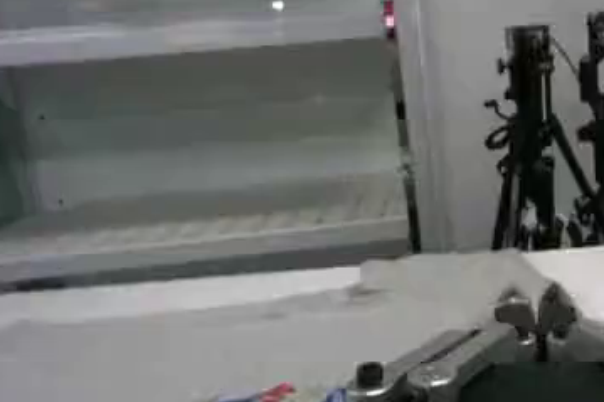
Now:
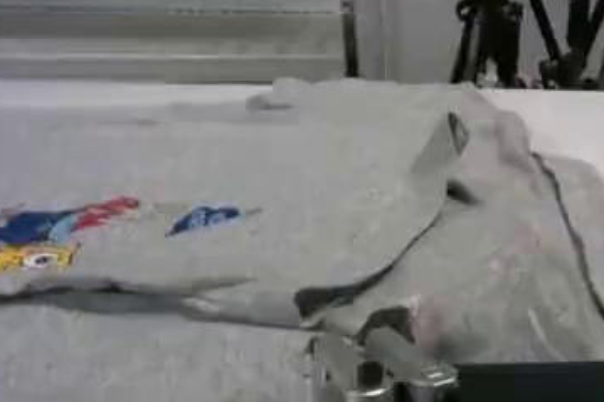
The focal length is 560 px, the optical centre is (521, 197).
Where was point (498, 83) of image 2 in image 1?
[539, 227]
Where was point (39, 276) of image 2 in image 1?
out of view
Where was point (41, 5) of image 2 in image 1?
[155, 194]
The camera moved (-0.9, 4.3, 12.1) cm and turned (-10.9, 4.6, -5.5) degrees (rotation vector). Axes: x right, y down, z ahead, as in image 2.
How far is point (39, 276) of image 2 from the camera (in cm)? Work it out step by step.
Same point in image 1: out of view, so can't triangulate
Estimated depth: about 23.4 cm
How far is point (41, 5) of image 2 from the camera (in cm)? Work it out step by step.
Same point in image 1: (155, 194)
Lens distortion: too large to triangulate
Estimated depth: about 110.3 cm
